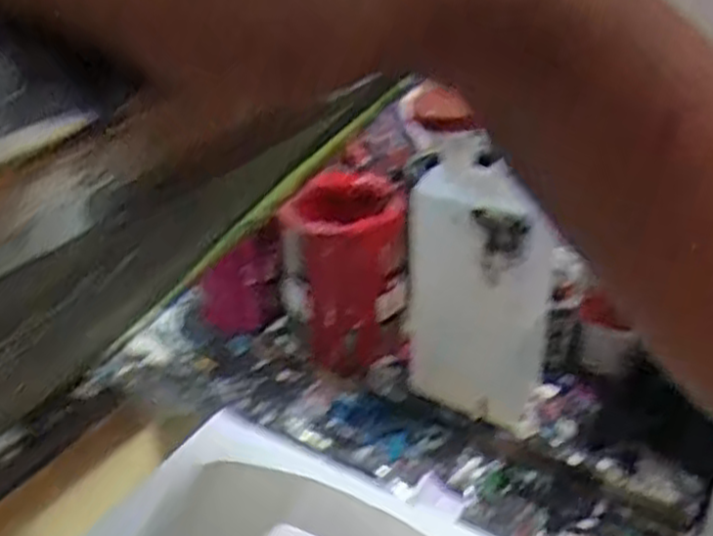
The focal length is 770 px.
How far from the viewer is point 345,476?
0.585 m

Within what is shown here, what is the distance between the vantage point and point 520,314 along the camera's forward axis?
0.620m

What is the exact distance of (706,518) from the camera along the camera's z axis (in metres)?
0.537

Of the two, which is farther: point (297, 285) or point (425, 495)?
point (297, 285)

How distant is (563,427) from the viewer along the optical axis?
60.9 centimetres

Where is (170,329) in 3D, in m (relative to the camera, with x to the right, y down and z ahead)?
(-0.187, 0.061, 0.773)

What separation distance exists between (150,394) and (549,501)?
0.365m

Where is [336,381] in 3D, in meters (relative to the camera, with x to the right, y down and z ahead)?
(-0.018, 0.103, 0.693)

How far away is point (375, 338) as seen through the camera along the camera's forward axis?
693 millimetres

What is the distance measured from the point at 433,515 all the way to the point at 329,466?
91 millimetres

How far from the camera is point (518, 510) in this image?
0.567m

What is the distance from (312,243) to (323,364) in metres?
0.125

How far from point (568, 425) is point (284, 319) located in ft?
0.884

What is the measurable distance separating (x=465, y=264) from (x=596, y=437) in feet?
0.548

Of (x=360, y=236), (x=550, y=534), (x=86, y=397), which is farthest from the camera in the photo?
(x=86, y=397)

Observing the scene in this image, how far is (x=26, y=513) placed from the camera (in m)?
0.627

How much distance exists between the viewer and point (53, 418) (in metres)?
0.670

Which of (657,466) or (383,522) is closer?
(383,522)

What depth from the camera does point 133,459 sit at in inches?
26.93

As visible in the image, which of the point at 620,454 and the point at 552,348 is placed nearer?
the point at 620,454

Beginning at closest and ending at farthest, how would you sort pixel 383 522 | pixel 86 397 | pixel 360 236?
pixel 383 522
pixel 360 236
pixel 86 397

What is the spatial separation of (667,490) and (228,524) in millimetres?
317

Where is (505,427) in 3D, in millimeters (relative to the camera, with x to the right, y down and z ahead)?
(119, 128, 619)
